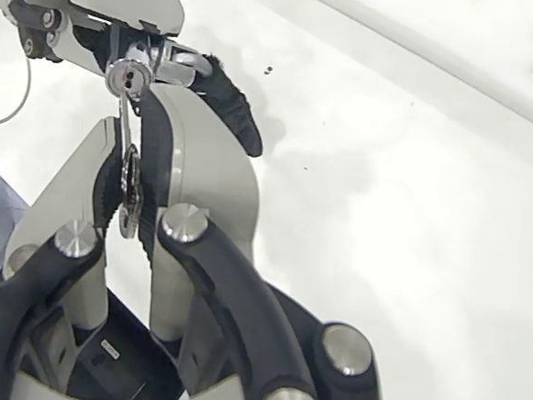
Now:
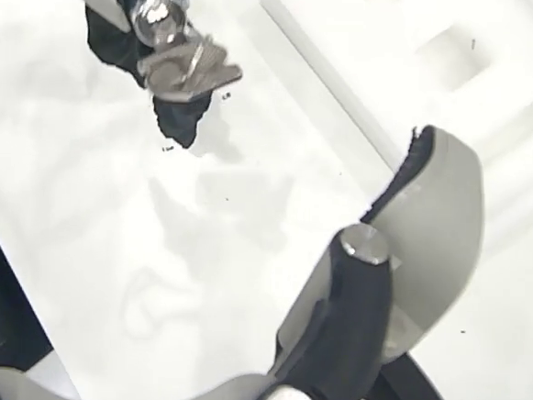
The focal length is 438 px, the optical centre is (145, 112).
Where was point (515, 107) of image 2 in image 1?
out of view
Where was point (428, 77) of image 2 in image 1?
out of view
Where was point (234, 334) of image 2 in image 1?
[360, 300]
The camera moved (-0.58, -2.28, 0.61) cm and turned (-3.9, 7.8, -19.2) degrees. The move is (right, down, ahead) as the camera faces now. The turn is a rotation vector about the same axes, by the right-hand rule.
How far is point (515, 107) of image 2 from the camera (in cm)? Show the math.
Match in image 1: out of view, so can't triangulate
Depth ≈ 39.0 cm
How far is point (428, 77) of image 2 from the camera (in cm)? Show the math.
Match in image 1: out of view, so can't triangulate
Depth ≈ 40.8 cm
